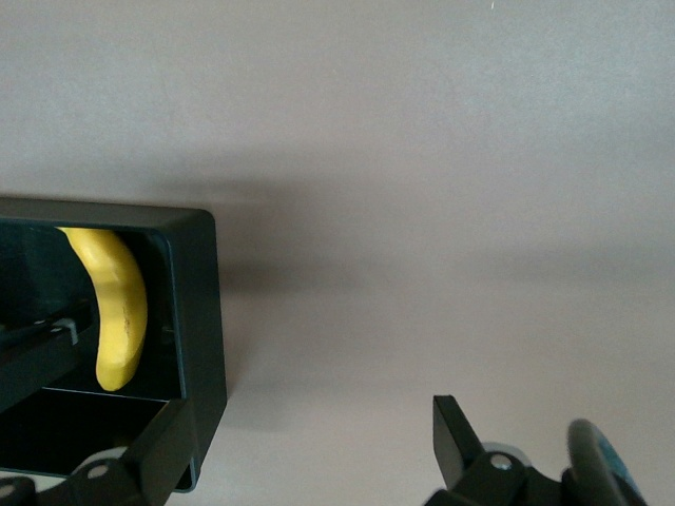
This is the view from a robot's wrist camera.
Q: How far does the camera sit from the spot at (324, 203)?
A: 36 cm
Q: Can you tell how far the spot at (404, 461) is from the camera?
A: 44 cm
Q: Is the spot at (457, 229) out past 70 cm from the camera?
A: nope
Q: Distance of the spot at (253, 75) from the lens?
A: 33 cm
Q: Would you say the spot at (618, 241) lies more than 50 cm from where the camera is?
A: nope
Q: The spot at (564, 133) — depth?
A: 32 cm
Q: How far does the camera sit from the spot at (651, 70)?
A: 30 cm
